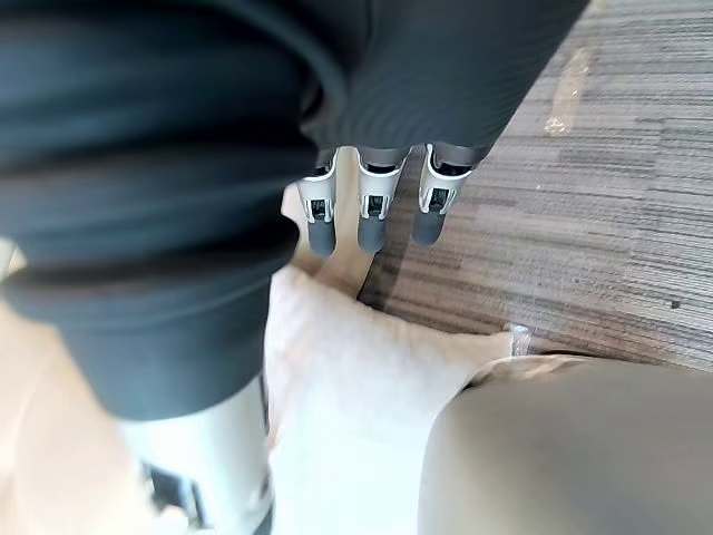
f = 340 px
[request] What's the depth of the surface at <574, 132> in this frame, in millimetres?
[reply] 510 mm
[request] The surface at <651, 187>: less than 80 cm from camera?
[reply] Yes
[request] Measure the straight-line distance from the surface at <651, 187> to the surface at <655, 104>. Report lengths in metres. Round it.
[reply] 0.12 m
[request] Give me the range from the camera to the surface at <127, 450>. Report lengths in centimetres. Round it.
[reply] 32 cm
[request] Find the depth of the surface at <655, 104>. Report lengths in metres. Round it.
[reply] 0.47 m
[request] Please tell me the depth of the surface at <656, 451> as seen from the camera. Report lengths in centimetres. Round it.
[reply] 13 cm
